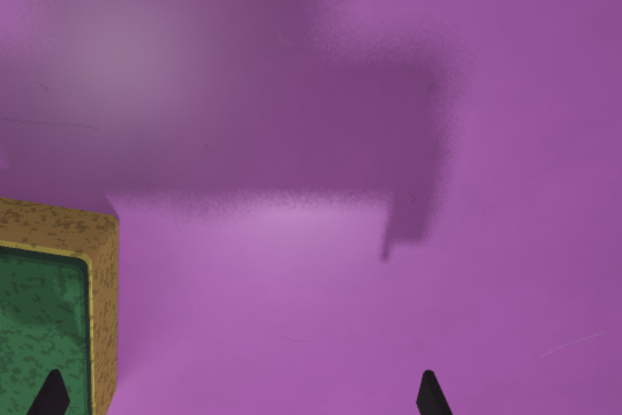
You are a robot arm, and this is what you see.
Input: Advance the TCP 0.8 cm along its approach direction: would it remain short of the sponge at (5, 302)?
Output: yes
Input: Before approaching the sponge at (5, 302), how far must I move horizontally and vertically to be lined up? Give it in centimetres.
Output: left by 8.0; up by 1.5
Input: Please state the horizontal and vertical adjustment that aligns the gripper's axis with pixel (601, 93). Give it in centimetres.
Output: right by 11.9; up by 7.8
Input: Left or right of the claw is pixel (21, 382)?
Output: left
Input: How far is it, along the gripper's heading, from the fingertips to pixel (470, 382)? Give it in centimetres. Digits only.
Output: 5.2
